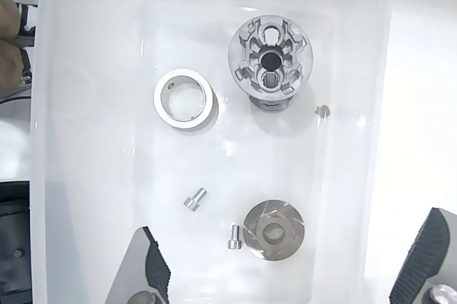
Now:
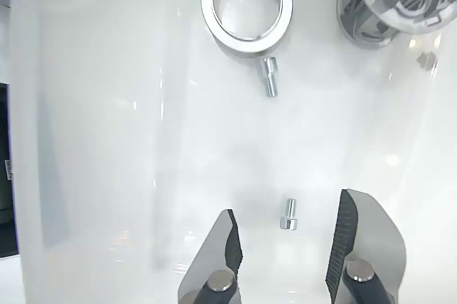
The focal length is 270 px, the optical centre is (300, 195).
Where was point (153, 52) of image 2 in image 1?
[128, 139]
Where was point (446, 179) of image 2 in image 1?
[359, 193]
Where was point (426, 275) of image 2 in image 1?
[368, 277]
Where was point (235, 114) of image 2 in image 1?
[188, 171]
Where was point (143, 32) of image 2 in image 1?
[121, 127]
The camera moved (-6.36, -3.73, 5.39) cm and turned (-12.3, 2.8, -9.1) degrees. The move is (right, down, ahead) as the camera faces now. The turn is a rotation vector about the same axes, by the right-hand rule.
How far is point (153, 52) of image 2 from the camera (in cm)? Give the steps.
In image 1: (128, 139)
Lens distortion: too large to triangulate
Depth: about 16.0 cm
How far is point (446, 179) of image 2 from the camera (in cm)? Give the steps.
In image 1: (359, 193)
Lens distortion: small
Without the rotation = (359, 193) rotated by (12.3, -2.8, 9.1) degrees = (351, 143)
Shift in x = 351 - 446 = -95 px
Pixels from centre = 351 - 300 = 51 px
Depth = (focal length * move right - pixels from centre * move ahead) / shift = (270 * (-6.36) - 51 * 5.39) / (-95) = (-1717.2 - 274.89) / (-95) = -1992.09 / (-95) = 21.0 cm
